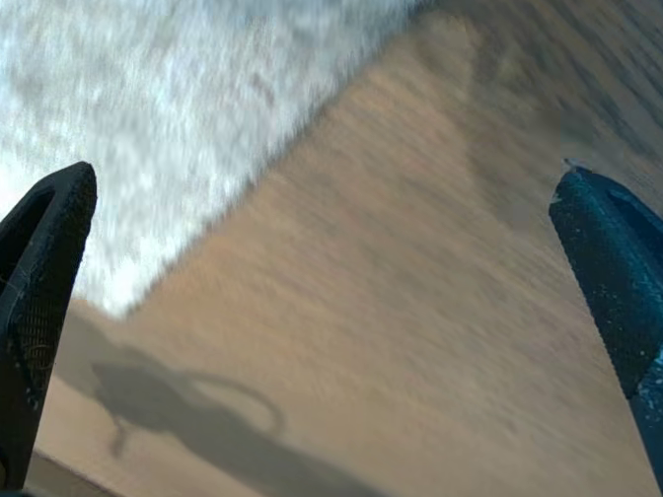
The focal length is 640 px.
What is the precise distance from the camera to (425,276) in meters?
0.224

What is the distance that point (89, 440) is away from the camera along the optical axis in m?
0.569

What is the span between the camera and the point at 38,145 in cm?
22.6

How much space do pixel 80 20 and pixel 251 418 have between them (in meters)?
0.279

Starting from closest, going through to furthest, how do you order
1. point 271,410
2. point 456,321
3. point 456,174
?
1. point 456,174
2. point 456,321
3. point 271,410

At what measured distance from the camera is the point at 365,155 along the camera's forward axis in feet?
0.613

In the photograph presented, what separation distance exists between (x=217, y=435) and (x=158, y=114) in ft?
0.979

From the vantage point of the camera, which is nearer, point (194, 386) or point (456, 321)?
point (456, 321)

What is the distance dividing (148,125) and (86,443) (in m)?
0.471

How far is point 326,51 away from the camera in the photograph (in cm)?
15.5

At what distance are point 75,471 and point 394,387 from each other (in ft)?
1.561

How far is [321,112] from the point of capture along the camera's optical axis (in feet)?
0.587

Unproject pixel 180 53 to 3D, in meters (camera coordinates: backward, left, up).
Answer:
(-0.168, 0.042, 0.053)

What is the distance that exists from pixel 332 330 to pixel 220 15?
0.155 meters

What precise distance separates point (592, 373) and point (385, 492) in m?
0.212

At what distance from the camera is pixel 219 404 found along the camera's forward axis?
1.286 ft

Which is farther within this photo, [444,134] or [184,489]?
[184,489]

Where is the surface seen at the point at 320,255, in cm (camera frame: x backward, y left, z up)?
(-23.5, 0.5, -0.3)

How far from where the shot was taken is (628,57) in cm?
14.0

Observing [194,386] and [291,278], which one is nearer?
[291,278]

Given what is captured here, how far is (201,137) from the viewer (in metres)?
0.194

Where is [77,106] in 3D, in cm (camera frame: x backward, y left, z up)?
(-20.1, 8.4, 4.6)

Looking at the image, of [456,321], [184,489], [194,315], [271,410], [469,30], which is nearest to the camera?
[469,30]
